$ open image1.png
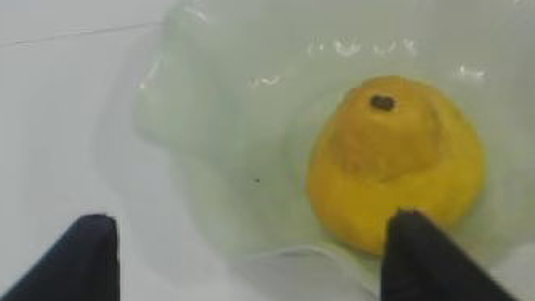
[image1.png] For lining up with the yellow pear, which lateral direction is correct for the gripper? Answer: Right.
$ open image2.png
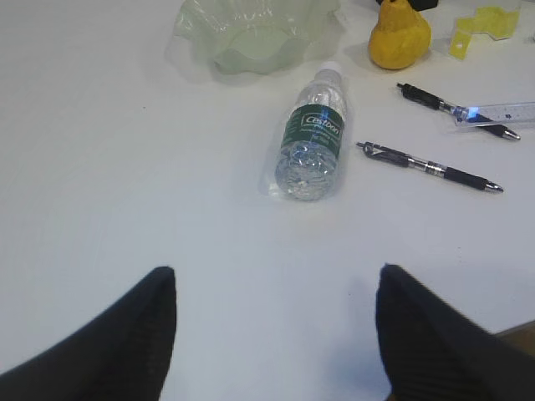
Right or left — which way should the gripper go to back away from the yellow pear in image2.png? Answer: Left.
